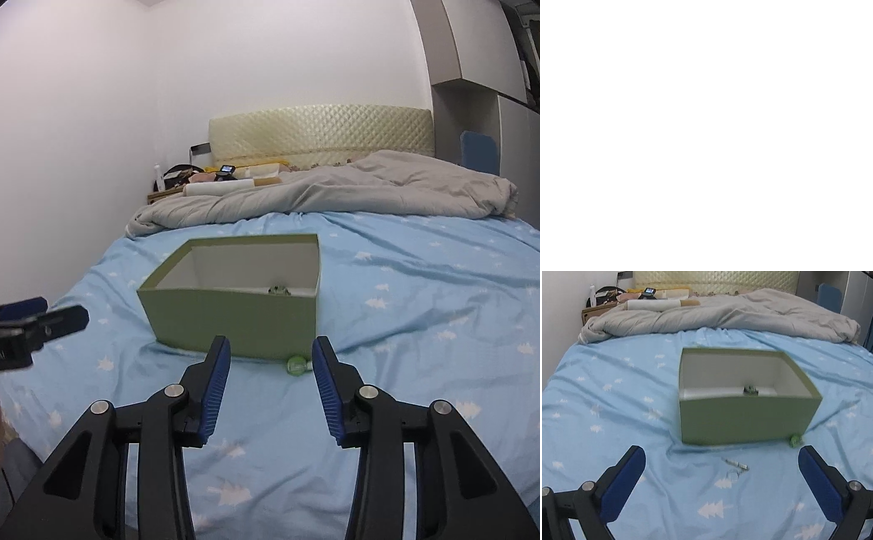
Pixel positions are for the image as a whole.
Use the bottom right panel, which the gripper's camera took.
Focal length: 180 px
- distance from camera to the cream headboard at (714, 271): 57.0 in.
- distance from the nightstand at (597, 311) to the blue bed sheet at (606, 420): 56.2 in.
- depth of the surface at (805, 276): 58.9 in.
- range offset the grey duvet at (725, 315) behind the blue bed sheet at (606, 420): 15.9 in.
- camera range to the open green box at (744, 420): 11.3 in.
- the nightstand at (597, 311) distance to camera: 48.7 in.
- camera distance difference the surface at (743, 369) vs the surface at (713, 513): 7.6 in.
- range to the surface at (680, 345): 24.9 in.
